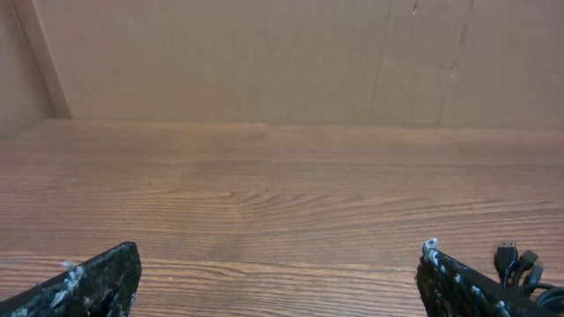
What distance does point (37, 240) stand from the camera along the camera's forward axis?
1.071 feet

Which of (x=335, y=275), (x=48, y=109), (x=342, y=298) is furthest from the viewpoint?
(x=48, y=109)

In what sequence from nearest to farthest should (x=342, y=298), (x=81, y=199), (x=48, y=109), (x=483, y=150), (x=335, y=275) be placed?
1. (x=342, y=298)
2. (x=335, y=275)
3. (x=81, y=199)
4. (x=483, y=150)
5. (x=48, y=109)

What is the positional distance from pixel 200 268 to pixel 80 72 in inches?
21.38

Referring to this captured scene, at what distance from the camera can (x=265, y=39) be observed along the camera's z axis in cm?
54.7

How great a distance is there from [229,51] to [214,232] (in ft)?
1.225

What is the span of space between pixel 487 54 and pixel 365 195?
1.313 feet

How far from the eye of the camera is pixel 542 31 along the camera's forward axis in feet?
1.701

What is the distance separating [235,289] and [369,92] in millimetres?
466

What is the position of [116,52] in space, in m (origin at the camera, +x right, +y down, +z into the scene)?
(-0.336, -0.215, 0.573)

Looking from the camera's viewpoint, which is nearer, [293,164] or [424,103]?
[293,164]

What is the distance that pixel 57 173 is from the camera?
1.482 feet

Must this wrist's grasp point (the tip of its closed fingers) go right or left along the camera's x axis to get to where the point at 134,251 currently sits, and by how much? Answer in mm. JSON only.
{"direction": "left", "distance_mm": 47}

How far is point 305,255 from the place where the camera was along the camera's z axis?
310 mm

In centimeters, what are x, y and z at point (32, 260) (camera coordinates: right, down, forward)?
(-26.8, 10.8, 30.3)

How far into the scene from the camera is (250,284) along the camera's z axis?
279 mm

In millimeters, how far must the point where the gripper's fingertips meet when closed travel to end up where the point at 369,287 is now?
219

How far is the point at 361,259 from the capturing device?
1.001 feet

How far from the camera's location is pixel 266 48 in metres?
0.556

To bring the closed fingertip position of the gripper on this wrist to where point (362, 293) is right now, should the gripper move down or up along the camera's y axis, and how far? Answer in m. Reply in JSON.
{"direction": "down", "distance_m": 0.094}

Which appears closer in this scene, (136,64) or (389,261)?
(389,261)

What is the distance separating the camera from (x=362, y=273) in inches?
11.40

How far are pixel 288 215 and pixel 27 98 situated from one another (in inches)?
24.94

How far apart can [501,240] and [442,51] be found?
37.4 cm

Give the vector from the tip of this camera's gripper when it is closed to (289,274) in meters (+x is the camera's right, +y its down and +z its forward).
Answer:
(0.007, 0.083, 0.193)

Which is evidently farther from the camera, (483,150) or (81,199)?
(483,150)

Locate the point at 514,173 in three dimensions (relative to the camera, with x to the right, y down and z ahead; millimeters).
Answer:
(366, 24, 448)
